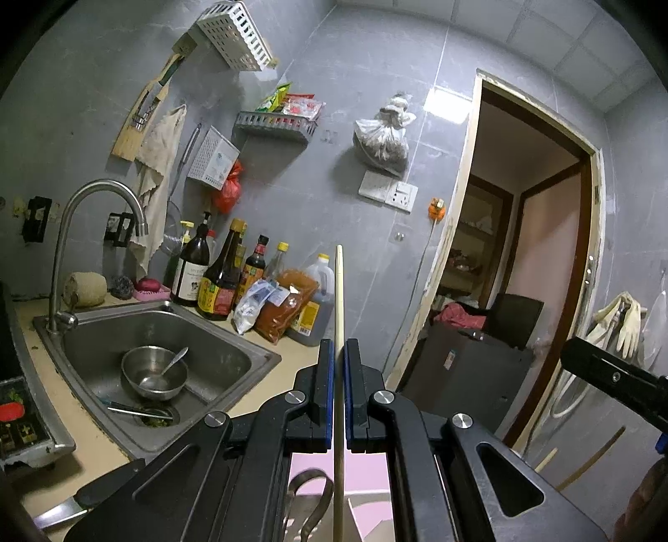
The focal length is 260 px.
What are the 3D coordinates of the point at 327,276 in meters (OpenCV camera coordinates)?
(-0.021, -0.014, 0.710)

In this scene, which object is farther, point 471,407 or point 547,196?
point 547,196

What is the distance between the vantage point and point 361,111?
0.750 m

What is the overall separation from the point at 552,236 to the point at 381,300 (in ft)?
4.468

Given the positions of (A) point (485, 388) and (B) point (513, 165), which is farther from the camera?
(B) point (513, 165)

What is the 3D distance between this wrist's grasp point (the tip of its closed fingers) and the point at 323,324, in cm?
59.5

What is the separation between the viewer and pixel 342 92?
2.479 ft

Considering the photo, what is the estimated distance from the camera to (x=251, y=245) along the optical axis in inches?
31.74

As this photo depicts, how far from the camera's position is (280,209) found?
31.18 inches

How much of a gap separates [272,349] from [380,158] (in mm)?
602

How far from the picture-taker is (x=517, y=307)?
4.184 feet

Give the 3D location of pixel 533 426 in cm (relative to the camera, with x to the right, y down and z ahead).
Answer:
(84.8, 62.3, 71.2)

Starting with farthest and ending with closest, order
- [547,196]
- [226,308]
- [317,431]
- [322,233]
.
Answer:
1. [547,196]
2. [322,233]
3. [226,308]
4. [317,431]

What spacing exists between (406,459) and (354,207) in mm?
763

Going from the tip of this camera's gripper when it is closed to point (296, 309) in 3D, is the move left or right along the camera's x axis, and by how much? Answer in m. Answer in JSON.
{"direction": "left", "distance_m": 0.102}

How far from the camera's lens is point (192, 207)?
687mm

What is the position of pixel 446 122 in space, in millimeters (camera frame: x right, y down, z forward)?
(394, -564, 718)

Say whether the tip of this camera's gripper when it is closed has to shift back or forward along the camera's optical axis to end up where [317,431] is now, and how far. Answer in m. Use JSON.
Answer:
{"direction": "back", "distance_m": 0.063}

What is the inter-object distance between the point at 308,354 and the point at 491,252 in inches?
76.48

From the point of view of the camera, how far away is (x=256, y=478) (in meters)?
0.044

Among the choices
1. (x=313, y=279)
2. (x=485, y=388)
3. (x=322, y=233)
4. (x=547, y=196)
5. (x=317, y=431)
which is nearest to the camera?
(x=317, y=431)

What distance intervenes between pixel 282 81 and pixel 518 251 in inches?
76.02

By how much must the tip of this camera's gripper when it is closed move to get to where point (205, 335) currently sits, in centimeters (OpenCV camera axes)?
(-31.0, 9.5, 41.4)

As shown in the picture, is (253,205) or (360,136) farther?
(253,205)

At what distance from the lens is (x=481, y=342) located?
3.511 feet

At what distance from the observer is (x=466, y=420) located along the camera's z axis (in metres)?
0.063

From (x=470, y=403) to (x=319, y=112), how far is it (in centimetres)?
147.5
